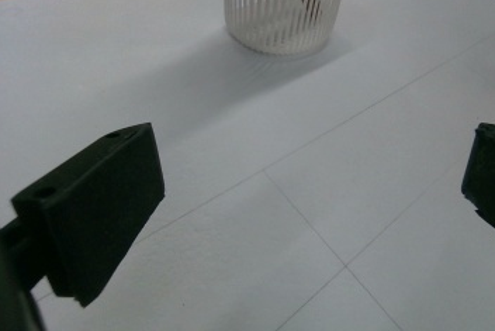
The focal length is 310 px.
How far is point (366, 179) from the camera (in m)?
0.251
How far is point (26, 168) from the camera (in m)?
0.205
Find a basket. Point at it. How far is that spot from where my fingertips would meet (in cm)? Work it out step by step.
Where the fingertips would meet: at (306, 148), depth ≈ 10.8 cm
Basket: at (283, 20), depth ≈ 28.6 cm
Ahead = object depth − fingertip depth = 28.6 − 10.8 = 17.8 cm
Right of the fingertips ≈ -1.3 cm
Down from the fingertips ≈ -12.9 cm
Total distance = √(ahead² + right² + down²) = √(17.8² + (-1.3)² + (-12.9)²) = 22.0 cm
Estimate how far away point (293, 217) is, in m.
0.220
